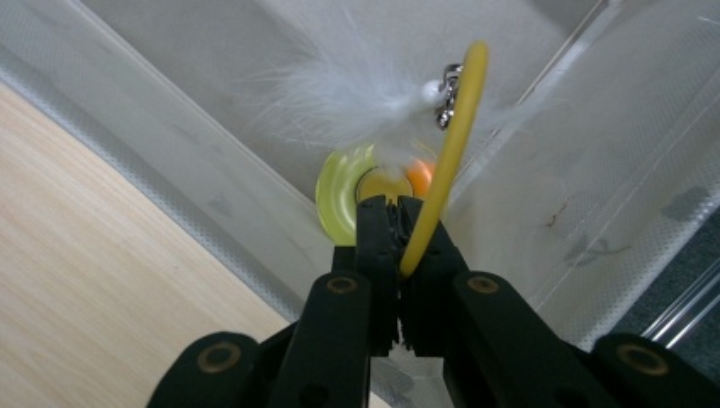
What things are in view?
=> Black gripper, yellow cord, metal clasp, white feather, green and orange round object, translucent bin, wood-grain surface
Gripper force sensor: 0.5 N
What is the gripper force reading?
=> 0.5 N
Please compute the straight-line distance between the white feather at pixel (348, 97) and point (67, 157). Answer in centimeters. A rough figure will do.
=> 23 cm
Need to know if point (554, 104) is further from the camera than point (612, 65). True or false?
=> True
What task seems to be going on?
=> The gripper seems to be picking a feathered toy out of a bin or placing it in.
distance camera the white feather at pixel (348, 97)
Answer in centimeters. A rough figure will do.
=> 28 cm
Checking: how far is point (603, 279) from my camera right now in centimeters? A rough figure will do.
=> 11 cm
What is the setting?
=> A translucent plastic bin or box beside a light wood-grain surface.
